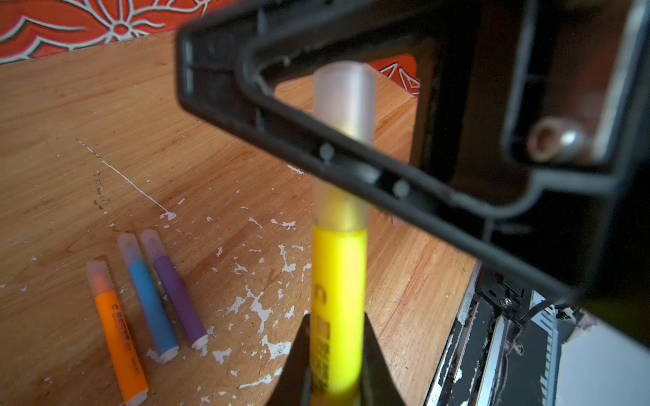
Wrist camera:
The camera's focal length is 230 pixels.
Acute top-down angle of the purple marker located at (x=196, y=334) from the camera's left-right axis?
50°.
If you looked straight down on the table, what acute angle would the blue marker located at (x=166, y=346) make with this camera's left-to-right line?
52°.
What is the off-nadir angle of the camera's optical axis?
34°.
